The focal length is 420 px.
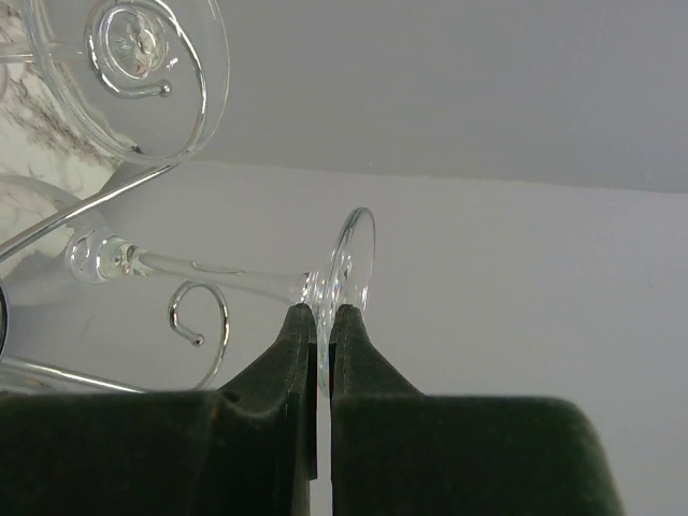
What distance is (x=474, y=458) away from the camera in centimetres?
3.0

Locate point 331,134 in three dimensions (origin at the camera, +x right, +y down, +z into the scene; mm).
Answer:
(-18, -144, 486)

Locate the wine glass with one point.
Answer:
(354, 259)

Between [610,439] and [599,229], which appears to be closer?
[610,439]

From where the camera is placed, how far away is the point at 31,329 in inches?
17.89

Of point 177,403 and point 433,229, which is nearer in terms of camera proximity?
point 177,403

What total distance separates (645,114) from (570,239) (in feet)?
0.42

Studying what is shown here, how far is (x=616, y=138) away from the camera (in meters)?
0.40

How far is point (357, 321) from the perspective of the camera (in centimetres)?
12.4

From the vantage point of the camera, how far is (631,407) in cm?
32.9

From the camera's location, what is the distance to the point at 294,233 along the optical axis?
1.601ft

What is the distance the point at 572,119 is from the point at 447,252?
0.565ft

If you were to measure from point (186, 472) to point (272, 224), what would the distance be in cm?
47.9

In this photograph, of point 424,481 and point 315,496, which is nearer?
point 424,481

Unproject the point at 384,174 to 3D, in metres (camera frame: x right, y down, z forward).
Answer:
(0.046, -0.105, 0.517)

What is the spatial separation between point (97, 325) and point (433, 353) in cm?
35.5

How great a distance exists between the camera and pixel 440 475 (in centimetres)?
3.0

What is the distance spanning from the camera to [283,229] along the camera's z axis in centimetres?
49.3
